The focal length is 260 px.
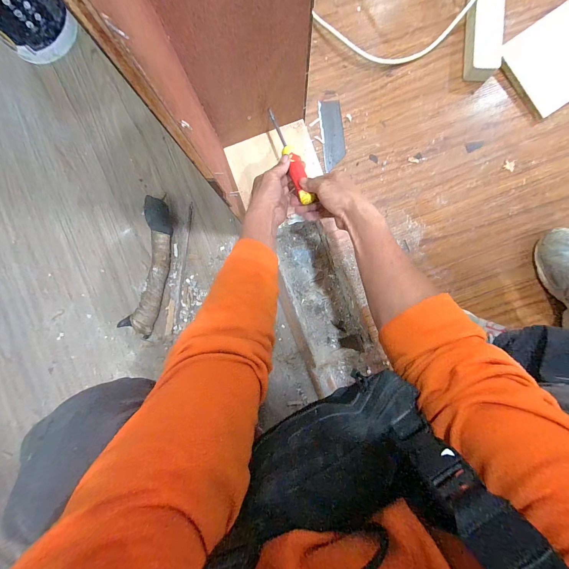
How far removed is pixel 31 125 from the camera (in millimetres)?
622

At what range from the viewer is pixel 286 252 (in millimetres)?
649

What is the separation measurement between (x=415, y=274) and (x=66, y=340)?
0.74 meters

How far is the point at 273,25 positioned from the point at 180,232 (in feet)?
1.35

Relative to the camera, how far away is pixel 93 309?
61.8cm

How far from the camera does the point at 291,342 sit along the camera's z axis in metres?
0.61

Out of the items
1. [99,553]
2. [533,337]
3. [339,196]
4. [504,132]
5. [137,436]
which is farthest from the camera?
[504,132]

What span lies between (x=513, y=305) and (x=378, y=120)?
1.670 feet

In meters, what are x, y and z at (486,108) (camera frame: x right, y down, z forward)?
(0.446, -0.389, 0.581)

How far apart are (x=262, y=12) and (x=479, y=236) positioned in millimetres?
582

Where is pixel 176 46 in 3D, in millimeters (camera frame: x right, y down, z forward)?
(-133, -292, 322)

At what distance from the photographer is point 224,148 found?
55.7cm

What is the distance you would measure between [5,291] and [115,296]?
256mm

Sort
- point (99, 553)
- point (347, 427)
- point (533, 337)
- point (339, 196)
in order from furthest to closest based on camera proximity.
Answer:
point (533, 337) → point (339, 196) → point (347, 427) → point (99, 553)

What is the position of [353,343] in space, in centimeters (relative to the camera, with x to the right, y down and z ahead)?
(16.1, 13.8, 61.3)

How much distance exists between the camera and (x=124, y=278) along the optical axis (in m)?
0.62

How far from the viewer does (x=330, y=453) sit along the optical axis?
25.0 centimetres

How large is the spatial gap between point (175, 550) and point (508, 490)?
216 mm

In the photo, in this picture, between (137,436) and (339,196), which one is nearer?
(137,436)

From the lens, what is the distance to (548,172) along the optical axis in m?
0.58

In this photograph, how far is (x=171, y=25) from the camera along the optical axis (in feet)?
0.98

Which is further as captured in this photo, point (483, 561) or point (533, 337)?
point (533, 337)
